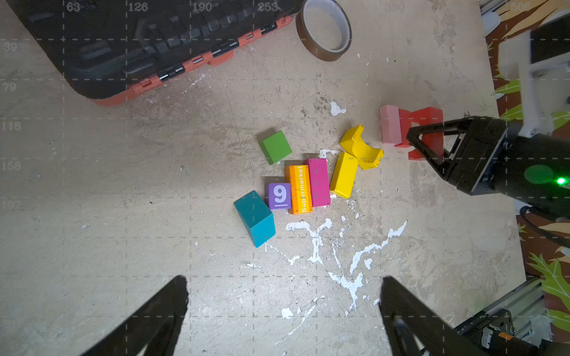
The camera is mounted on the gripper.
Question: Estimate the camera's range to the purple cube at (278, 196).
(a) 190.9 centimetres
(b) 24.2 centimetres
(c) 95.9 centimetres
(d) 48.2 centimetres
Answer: (b)

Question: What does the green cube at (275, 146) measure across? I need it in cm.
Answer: 3.4 centimetres.

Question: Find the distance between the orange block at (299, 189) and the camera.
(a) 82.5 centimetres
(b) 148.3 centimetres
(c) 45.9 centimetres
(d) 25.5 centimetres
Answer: (d)

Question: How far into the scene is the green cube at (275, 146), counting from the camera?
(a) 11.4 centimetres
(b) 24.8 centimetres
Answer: (b)

